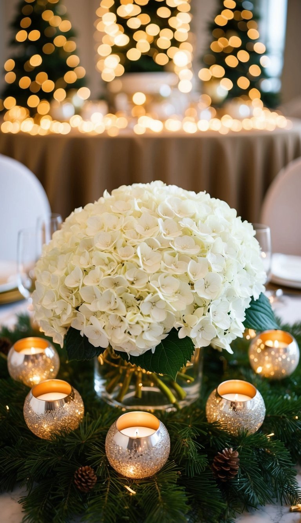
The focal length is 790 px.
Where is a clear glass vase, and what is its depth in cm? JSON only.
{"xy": [145, 384], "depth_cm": 120.6}
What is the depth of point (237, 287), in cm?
109.7
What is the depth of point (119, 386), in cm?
122.3
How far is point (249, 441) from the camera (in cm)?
110.4
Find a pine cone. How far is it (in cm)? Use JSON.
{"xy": [225, 464], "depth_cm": 104.6}
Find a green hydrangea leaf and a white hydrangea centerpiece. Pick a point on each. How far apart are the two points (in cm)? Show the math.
Green hydrangea leaf: pixel (166, 356), depth ~ 107.0 cm
White hydrangea centerpiece: pixel (149, 272), depth ~ 105.0 cm
Gap in the image plane ~ 11.5 cm
Depth gap = 107.0 - 105.0 = 2.0 cm
Total distance = sqrt(gap in the image plane**2 + depth gap**2) = sqrt(11.5**2 + 2.0**2) = 11.7 cm
